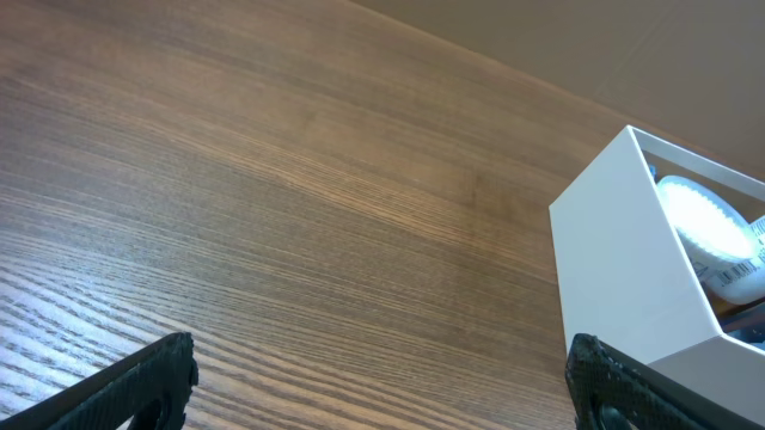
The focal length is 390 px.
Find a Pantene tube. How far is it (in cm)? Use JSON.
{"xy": [713, 228], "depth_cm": 28.4}
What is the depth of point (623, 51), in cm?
53.7
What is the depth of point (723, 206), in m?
0.312
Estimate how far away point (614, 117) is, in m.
0.577
